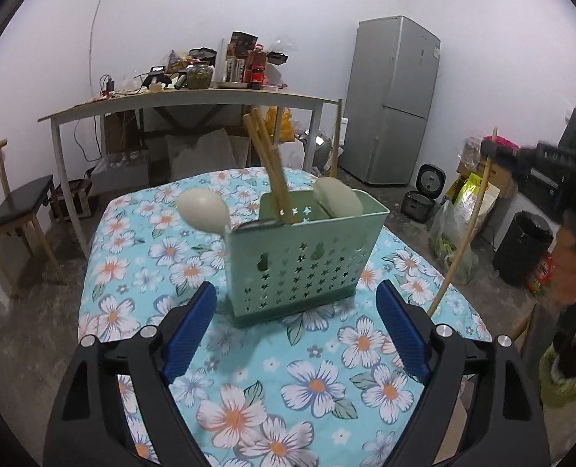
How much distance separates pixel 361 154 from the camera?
2015 mm

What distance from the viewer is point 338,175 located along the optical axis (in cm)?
216.9

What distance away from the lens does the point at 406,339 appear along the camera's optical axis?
0.08 m

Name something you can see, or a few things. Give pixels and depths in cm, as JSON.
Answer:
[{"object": "pale spoon", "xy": [203, 211], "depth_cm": 22.2}, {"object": "floral tablecloth", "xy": [315, 393], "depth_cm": 20.1}, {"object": "utensil holder", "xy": [307, 259], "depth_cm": 24.3}]

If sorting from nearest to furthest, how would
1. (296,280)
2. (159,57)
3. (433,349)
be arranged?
(433,349), (296,280), (159,57)

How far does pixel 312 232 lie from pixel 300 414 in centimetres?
18.4

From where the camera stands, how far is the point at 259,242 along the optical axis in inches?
7.95

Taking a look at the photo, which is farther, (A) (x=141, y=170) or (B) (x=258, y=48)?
(B) (x=258, y=48)

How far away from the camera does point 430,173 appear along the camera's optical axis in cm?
156.6

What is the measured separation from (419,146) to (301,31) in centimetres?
160.7

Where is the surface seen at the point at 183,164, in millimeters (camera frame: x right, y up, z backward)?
(-543, 350, -1095)

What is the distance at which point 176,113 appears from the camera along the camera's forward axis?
4.721 ft

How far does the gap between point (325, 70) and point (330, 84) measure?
154mm

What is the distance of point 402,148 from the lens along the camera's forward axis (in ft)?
6.32

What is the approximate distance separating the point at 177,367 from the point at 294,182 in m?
0.57

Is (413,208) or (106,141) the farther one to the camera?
(413,208)

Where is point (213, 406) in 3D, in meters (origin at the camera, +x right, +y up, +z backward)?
(-0.074, -0.170, -0.176)

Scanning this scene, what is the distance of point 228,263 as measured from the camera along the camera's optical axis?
225 mm
